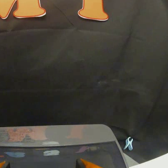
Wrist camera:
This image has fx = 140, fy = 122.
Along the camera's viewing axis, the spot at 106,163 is 274 millimeters out.
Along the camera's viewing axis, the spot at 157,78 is 852 millimeters out.
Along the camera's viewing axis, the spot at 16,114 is 811 millimeters out.
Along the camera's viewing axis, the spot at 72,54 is 714 millimeters out.
